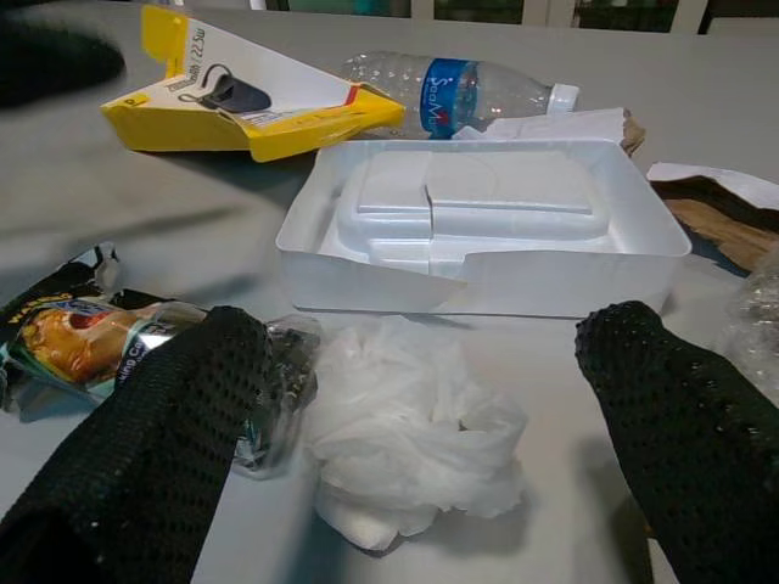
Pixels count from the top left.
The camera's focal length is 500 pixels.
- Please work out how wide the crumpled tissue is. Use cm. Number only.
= 5.2
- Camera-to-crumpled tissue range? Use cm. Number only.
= 11.4
